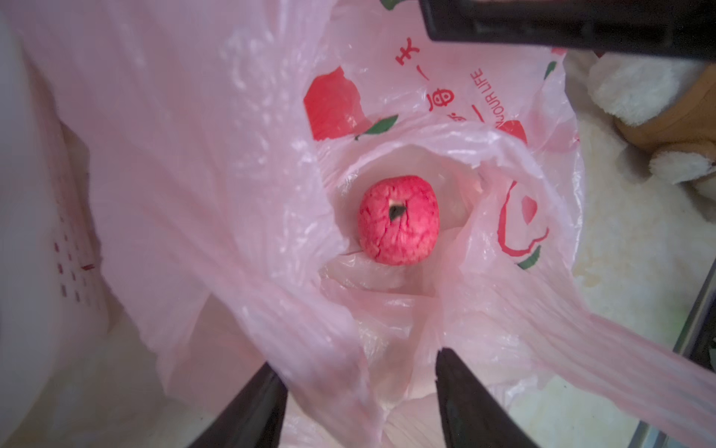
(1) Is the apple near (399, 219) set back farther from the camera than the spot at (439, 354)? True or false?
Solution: True.
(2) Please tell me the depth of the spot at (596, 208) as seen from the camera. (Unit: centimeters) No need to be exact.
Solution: About 30cm.
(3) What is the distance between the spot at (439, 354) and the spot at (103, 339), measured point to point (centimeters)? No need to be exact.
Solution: About 21cm.
